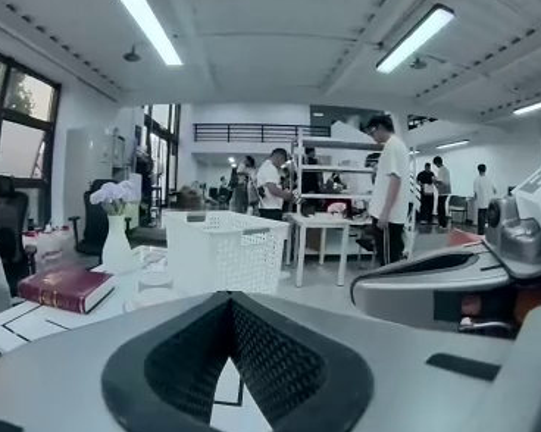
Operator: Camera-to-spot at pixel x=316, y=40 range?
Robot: Roughly 2.22m.
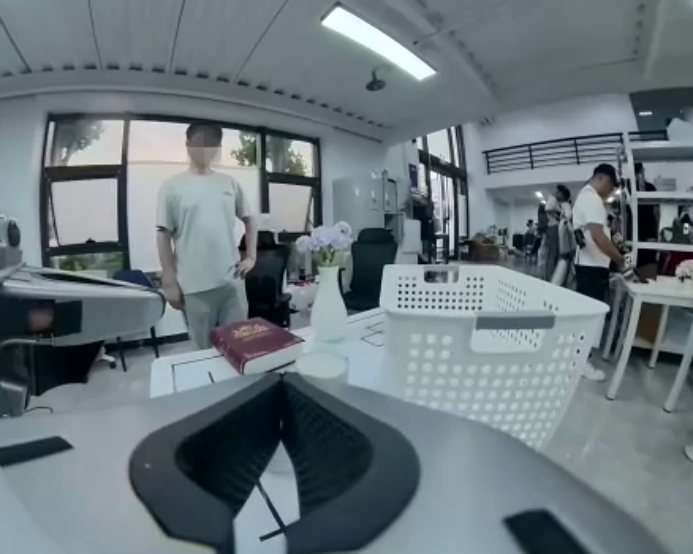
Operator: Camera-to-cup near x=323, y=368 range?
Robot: Roughly 0.35m.
